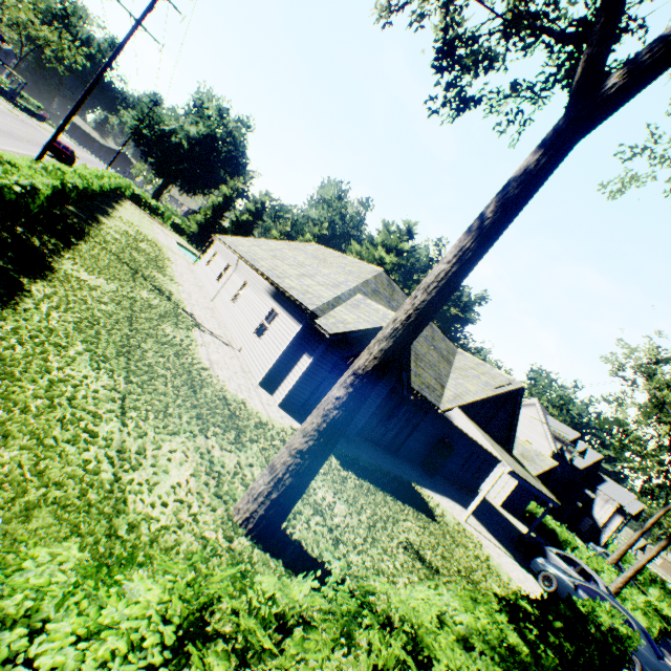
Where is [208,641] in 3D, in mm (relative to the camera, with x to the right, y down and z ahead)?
(-797, 1913, 2100)

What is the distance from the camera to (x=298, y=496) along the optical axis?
18.3 ft

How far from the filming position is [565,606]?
24.0ft

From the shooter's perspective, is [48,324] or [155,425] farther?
[48,324]

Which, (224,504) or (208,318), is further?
(208,318)

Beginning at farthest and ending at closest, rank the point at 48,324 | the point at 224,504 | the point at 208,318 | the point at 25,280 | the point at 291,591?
the point at 208,318
the point at 25,280
the point at 48,324
the point at 224,504
the point at 291,591

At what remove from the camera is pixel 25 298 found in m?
7.15

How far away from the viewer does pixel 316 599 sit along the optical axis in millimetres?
2957

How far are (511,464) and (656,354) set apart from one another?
12976mm

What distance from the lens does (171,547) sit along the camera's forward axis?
4297mm

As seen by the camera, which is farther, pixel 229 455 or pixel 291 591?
pixel 229 455

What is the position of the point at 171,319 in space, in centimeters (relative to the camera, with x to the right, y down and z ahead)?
(-608, -60, 1243)

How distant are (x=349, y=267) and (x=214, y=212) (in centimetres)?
3823

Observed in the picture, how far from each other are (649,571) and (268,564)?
244 ft

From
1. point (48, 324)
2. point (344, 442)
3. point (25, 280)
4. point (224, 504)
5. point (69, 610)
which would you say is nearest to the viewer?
point (69, 610)

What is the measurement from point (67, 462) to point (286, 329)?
365 inches

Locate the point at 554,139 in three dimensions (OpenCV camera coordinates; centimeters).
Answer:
(331, -296, 507)

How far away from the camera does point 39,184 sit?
872cm

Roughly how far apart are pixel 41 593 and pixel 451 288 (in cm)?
530

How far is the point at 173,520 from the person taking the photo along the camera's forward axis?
185 inches

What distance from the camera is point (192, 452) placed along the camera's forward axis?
632cm

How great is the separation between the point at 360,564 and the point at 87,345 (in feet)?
23.8

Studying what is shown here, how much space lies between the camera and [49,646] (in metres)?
1.44
